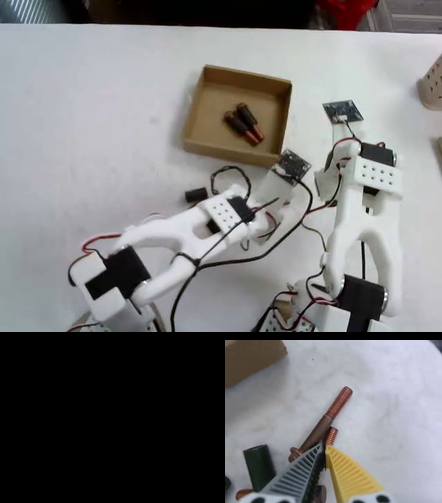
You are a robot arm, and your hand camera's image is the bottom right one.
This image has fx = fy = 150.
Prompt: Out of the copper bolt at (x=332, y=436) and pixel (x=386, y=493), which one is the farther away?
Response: Looks like the copper bolt at (x=332, y=436).

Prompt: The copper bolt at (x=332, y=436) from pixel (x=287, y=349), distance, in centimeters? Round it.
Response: About 8 cm apart.

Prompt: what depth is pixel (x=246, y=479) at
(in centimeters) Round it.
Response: Around 13 cm.

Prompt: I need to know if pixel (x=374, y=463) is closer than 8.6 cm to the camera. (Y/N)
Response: N.

